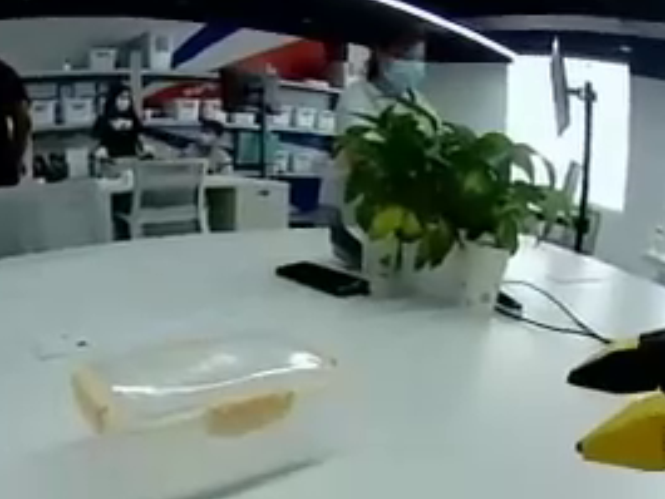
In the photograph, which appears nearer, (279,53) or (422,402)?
(422,402)

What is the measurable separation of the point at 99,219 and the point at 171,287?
47.2 centimetres

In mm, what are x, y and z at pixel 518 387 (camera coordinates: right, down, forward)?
(218, 141, 570)

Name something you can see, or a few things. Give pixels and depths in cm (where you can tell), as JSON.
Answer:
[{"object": "leafy green potted plant", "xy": [437, 184], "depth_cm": 81.8}, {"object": "clear plastic food container", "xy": [207, 399]}, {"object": "flat dark phone", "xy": [322, 279], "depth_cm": 88.9}]

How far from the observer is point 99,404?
0.288 m

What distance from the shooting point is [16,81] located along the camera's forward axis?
88.92 inches

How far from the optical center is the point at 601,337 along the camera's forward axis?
0.835 metres

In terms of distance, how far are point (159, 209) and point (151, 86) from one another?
2.991 metres

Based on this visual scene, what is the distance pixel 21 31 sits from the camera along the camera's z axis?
15.397 ft

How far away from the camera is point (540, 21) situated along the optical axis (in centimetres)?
550.4

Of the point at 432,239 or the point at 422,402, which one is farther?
the point at 432,239

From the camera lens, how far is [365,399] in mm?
487

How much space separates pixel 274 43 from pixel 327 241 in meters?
5.609

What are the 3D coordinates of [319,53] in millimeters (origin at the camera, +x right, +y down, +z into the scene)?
(-24, -2555, 6599)

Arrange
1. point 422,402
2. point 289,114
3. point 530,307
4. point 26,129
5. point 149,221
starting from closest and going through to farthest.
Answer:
point 422,402
point 530,307
point 26,129
point 149,221
point 289,114

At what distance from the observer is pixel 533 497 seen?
0.361m

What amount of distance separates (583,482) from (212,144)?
4.875 meters

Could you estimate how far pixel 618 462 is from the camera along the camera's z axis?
0.189 m
